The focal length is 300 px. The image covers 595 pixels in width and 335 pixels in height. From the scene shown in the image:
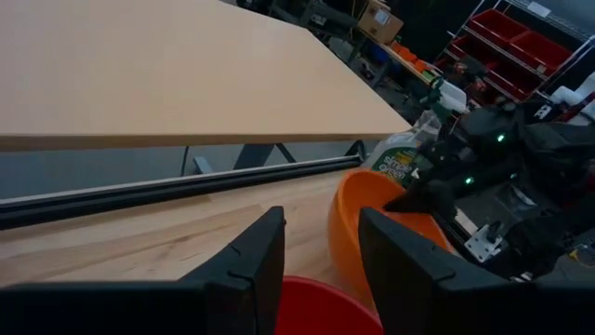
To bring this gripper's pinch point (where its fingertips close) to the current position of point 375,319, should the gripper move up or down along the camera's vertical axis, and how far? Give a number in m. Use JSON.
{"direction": "down", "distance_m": 0.135}

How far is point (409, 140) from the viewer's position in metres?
0.632

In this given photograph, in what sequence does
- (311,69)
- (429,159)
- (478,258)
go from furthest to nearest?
(311,69) → (478,258) → (429,159)

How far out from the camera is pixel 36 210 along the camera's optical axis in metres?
0.318

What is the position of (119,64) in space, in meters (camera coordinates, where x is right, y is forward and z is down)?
(-0.321, 0.532, -0.189)

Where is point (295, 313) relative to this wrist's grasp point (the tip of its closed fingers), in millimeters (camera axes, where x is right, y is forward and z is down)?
(-15, 189, 122)

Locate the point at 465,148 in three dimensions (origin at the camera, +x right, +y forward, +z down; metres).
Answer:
(0.240, 0.435, -0.032)

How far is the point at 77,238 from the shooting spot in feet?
1.097

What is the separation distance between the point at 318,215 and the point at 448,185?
0.226 metres

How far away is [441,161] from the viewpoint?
457mm

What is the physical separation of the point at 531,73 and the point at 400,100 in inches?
63.01

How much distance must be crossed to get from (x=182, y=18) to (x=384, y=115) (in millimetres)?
671

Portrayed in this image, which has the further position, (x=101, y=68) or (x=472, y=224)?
(x=472, y=224)

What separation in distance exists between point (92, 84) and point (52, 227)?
24.6 cm

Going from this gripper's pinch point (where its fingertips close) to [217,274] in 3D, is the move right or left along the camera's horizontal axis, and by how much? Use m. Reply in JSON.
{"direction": "left", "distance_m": 0.026}

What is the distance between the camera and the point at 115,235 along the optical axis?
0.357 m

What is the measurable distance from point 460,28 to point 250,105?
418.4cm

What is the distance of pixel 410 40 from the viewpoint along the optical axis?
3.689m

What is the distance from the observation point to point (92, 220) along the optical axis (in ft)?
1.167

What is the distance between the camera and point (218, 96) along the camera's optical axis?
612 millimetres

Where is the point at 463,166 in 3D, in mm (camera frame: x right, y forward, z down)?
(244, 447, -7)

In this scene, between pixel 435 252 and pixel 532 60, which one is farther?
pixel 532 60

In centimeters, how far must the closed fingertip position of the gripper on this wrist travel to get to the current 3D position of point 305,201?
45.8

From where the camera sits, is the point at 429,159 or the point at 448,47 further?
the point at 448,47

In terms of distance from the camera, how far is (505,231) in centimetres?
78.8

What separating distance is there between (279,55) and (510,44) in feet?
13.172

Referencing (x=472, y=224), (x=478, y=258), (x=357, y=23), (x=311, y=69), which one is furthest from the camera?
(x=357, y=23)
